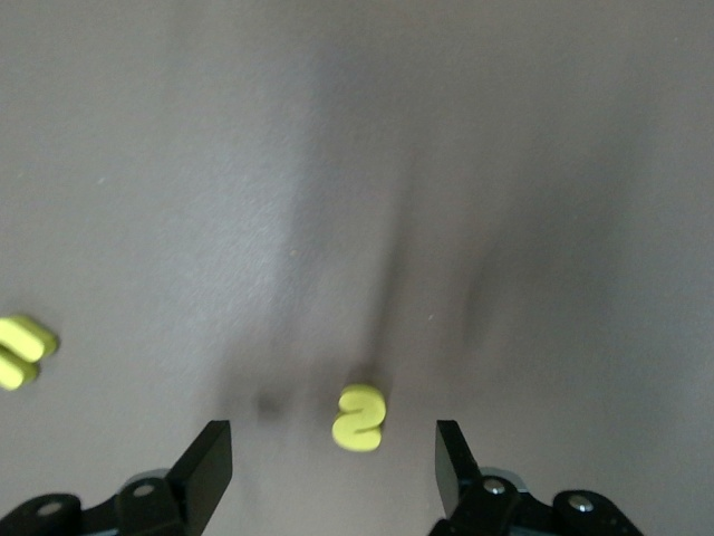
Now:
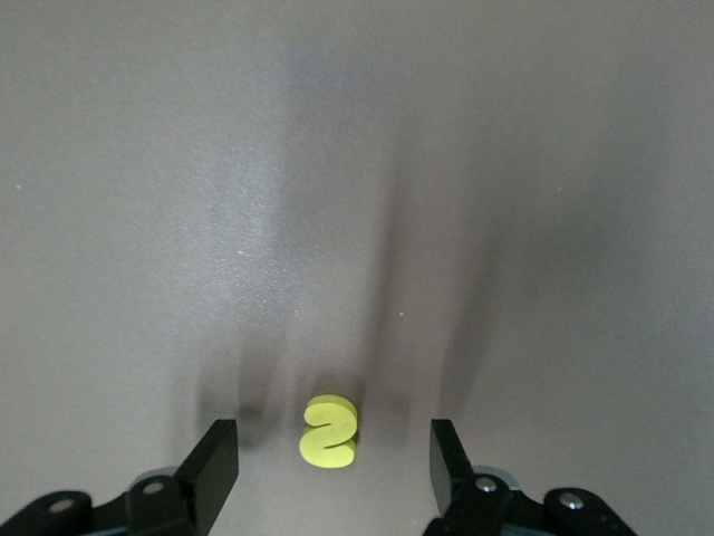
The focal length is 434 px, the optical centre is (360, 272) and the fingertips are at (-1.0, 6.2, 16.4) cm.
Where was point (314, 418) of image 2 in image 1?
[348, 404]
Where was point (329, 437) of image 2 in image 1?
[360, 422]
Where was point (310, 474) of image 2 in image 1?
[342, 455]
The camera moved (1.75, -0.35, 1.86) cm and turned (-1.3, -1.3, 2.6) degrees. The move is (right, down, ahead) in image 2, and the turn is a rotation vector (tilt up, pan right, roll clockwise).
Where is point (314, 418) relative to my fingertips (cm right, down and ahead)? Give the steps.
Match in image 1: (348, 404)
Lens distortion: small
Without the rotation = (348, 404) rotated by (1.3, 1.3, -2.6) degrees = (364, 393)
Parallax in x = 364 - 314 = 50 px
Pixels from centre = 364 - 360 = 4 px
Depth = (focal length * move right - pixels from centre * move ahead) / parallax = (434 * 1.75 - 4 * 1.86) / 50 = (759.5 - 7.44) / 50 = 752.06 / 50 = 15.0 cm
Right of the camera = (x - centre x) * depth / focal length = (314 - 360) * 15.0 / 434 = -1.6 cm
Down from the camera = (y - centre y) * depth / focal length = (418 - 272) * 15.0 / 434 = 5.0 cm
From the fingertips = (right, down, depth) - fingertips = (-1.6, 5.0, 15.0) - (-1.0, 6.2, 16.4) = (-0.6, -1.2, -1.4) cm
Between the fingers? maybe
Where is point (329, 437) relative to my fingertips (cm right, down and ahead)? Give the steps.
Match in image 1: (360, 422)
Lens distortion: small
Without the rotation = (360, 422) rotated by (1.3, 1.3, -2.6) degrees = (376, 411)
Parallax in x = 376 - 329 = 47 px
Pixels from centre = 376 - 360 = 16 px
Depth = (focal length * move right - pixels from centre * move ahead) / parallax = (434 * 1.75 - 16 * 1.86) / 47 = (759.5 - 29.76) / 47 = 729.74 / 47 = 15.5 cm
Right of the camera = (x - centre x) * depth / focal length = (329 - 360) * 15.5 / 434 = -1.1 cm
Down from the camera = (y - centre y) * depth / focal length = (437 - 272) * 15.5 / 434 = 5.9 cm
From the fingertips = (right, down, depth) - fingertips = (-1.1, 5.9, 15.5) - (-1.0, 6.2, 16.4) = (-0.1, -0.3, -0.9) cm
Between the fingers? yes
